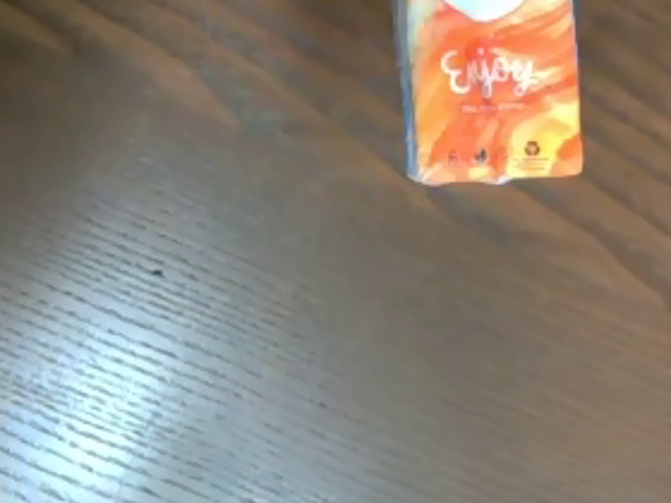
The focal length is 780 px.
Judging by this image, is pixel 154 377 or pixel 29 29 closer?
pixel 29 29

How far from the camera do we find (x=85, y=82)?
0.25 m

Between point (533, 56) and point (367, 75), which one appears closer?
point (533, 56)

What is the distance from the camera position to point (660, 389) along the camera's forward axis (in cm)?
27.7

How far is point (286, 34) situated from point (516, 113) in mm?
79

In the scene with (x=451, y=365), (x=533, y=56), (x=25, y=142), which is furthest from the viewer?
(x=451, y=365)

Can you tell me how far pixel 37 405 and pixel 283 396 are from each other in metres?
0.08

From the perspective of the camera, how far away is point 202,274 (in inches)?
10.33

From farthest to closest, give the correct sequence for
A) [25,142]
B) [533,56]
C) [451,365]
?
[451,365] → [25,142] → [533,56]

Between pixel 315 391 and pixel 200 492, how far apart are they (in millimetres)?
53

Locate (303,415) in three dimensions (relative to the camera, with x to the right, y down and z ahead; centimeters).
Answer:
(-1.1, 5.6, 27.3)

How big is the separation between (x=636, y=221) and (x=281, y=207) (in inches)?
4.81

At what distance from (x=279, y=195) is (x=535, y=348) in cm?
10.4

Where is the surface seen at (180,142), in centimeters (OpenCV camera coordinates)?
(-5.0, -3.6, 25.4)

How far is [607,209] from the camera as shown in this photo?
264 mm

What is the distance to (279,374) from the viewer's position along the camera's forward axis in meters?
0.27

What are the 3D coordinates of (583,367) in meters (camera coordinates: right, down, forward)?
(0.087, 0.041, 0.274)

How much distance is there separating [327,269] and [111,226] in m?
0.07

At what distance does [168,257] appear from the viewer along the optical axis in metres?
0.26

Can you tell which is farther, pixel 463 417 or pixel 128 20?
pixel 463 417

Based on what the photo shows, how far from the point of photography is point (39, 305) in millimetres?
262

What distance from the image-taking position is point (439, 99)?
0.23 metres

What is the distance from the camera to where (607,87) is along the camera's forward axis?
0.842 ft
